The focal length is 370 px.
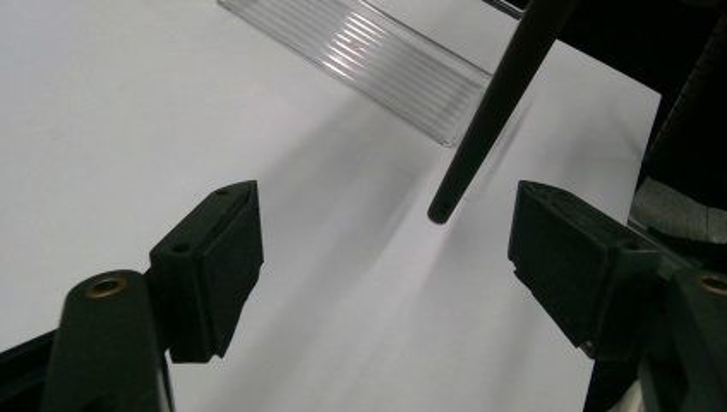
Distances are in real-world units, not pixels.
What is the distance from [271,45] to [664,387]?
1.089 ft

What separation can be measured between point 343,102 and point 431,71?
9.8cm

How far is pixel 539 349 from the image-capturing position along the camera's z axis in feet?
0.752

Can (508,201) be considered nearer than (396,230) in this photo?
No

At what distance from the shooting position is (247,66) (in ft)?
0.982

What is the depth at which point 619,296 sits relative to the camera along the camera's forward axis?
71mm

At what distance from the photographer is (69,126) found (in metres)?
0.238

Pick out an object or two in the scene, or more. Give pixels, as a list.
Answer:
- clear plastic tray (386, 64)
- thin dark bar (489, 110)

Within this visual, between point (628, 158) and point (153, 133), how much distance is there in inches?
15.72

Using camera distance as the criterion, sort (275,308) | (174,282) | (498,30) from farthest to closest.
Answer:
(498,30) > (275,308) > (174,282)

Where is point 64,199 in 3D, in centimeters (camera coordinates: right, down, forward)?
(-17.3, -0.4, 21.3)

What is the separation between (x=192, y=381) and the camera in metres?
0.182

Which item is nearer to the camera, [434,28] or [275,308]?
[275,308]

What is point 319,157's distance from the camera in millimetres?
269

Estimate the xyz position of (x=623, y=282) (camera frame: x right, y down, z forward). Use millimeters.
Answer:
(49, 14, 70)

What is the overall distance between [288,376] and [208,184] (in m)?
0.128

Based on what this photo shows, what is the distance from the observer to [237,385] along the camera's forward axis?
7.28 inches

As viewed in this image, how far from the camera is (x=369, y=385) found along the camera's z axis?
19.8 cm
